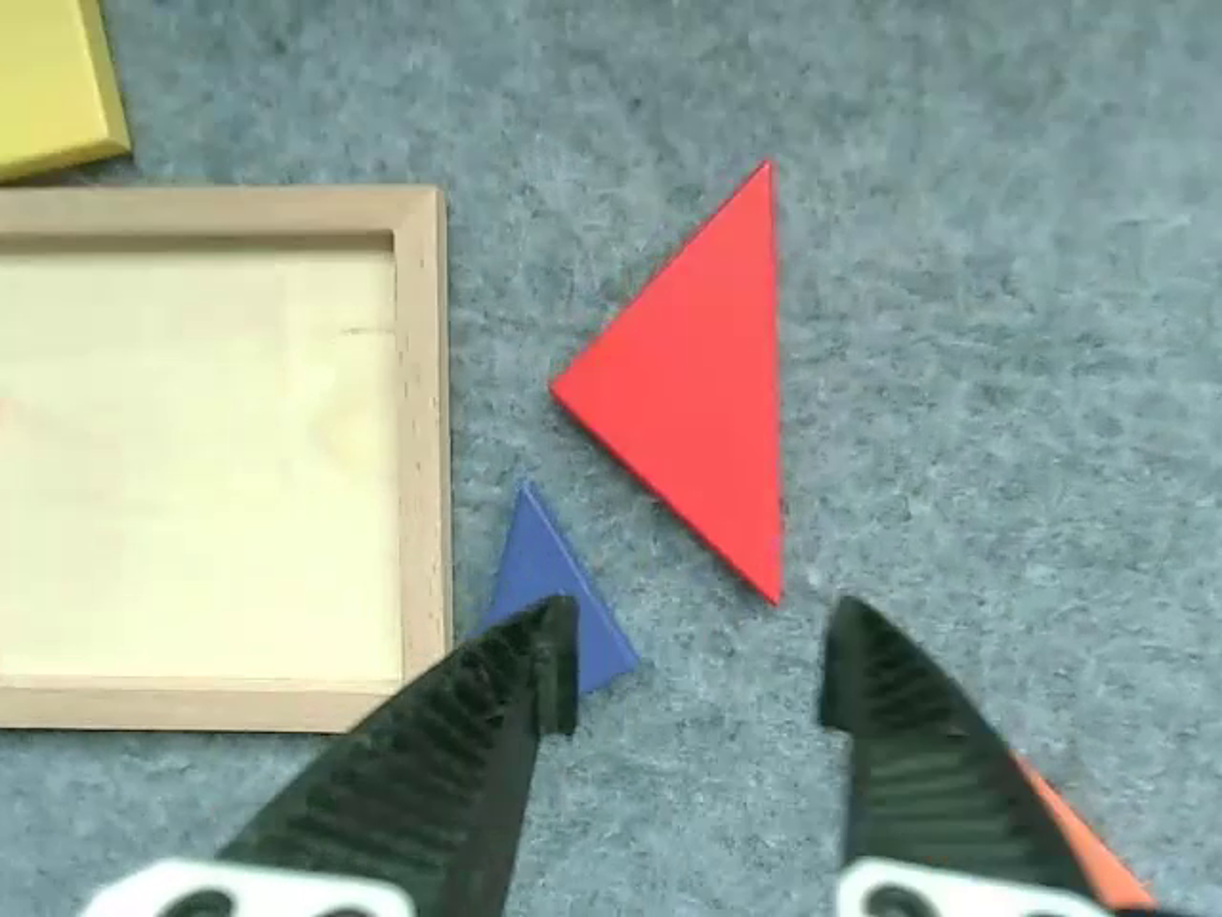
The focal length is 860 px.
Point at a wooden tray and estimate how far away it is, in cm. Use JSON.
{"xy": [226, 381], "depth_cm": 19.7}
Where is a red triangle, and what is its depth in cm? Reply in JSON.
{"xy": [676, 383], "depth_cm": 18.7}
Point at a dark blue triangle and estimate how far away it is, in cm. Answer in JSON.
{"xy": [541, 564], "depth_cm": 19.0}
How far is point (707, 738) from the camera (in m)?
0.200
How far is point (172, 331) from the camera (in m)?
0.196
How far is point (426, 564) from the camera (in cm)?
19.1
